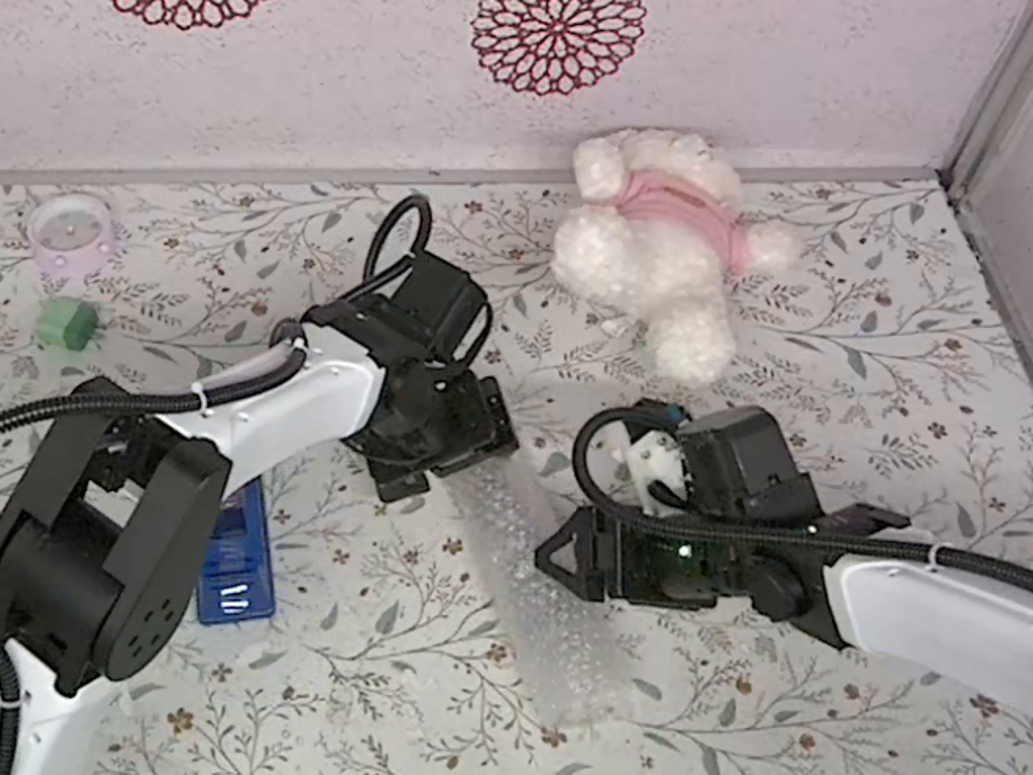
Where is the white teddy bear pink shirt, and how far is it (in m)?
(658, 256), 1.054 m
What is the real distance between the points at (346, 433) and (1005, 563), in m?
0.362
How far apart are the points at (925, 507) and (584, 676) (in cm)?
37.1
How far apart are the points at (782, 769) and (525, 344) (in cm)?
41.8
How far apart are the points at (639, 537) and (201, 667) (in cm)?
35.1
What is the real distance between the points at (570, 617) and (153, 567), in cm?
41.4
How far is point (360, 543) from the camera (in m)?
0.971
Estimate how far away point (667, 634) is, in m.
0.922
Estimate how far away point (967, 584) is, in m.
0.577
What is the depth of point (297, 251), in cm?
118.0
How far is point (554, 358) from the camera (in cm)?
109.8
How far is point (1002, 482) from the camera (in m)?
1.007
